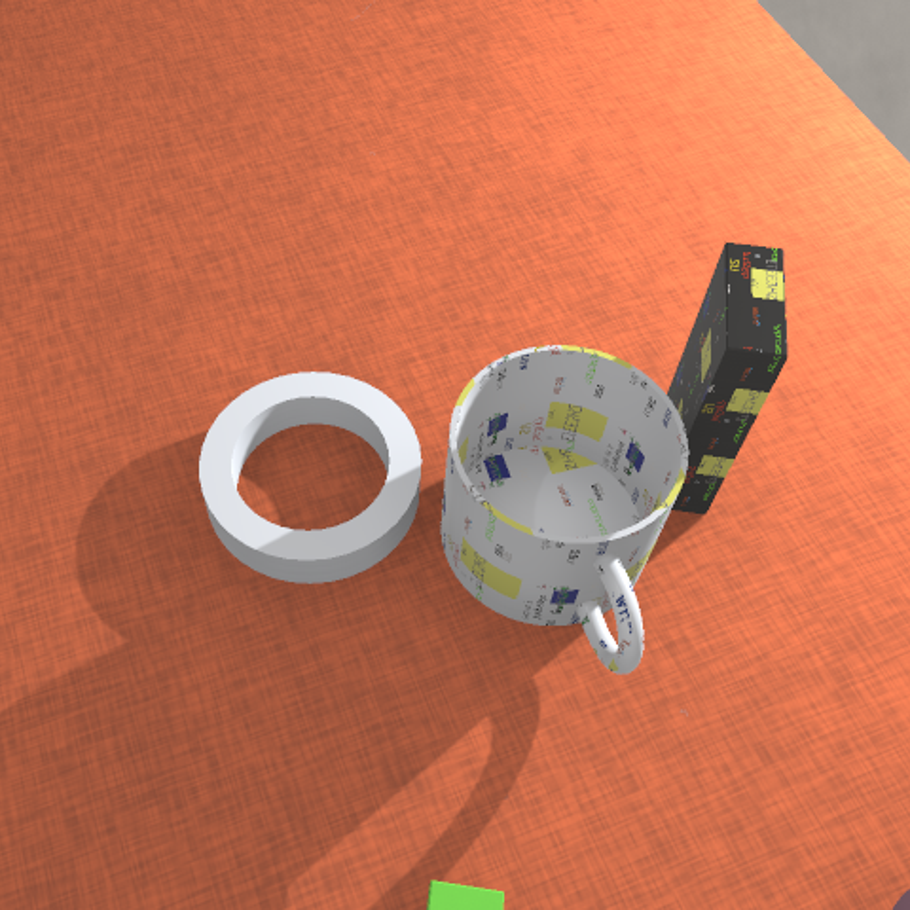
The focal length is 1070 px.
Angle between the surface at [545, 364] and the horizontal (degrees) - 90 degrees
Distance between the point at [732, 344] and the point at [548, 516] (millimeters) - 136 millimetres
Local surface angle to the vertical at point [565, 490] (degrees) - 90 degrees
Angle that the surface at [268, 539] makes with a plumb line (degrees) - 90 degrees
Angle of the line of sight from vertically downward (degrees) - 33 degrees
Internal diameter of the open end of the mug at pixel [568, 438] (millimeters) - 95 millimetres
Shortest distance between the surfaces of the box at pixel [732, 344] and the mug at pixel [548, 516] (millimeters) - 8 millimetres
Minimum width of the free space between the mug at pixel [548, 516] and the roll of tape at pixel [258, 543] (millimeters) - 12 millimetres
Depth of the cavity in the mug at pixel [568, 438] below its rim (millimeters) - 78 millimetres
